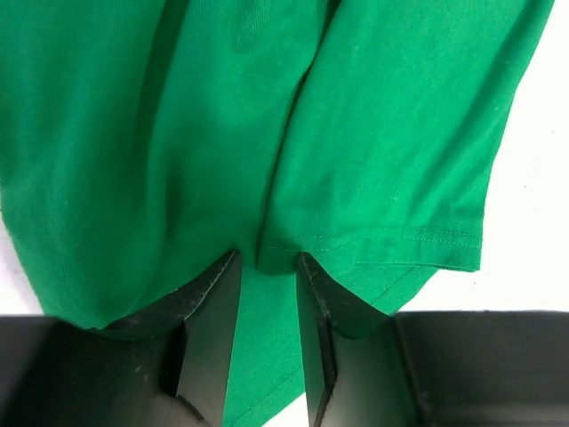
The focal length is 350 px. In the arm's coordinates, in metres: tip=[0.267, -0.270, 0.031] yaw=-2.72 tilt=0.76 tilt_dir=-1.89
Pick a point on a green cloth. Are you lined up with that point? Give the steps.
Green cloth: pixel (179, 132)
Going straight down, the gripper lands at: (265, 256)
Offset right in the picture ≈ -0.035 m
Offset up in the picture ≈ 0.055 m
Picture right, in the arm's axes = (cos(yaw), sin(yaw)) = (cos(-2.72), sin(-2.72)) = (-0.912, -0.409)
Picture up, in the arm's axes = (-sin(yaw), cos(yaw)) = (0.409, -0.912)
Move = offset right * picture right + offset up * picture up = -0.035 * (-0.912, -0.409) + 0.055 * (0.409, -0.912) = (0.054, -0.036) m
Goal = tip + move = (0.267, -0.270) + (0.054, -0.036) = (0.321, -0.306) m
Distance to move = sqrt(0.054^2 + (-0.036)^2) = 0.065 m
Lined up (within 0.02 m)? 0.065 >= 0.02, so no
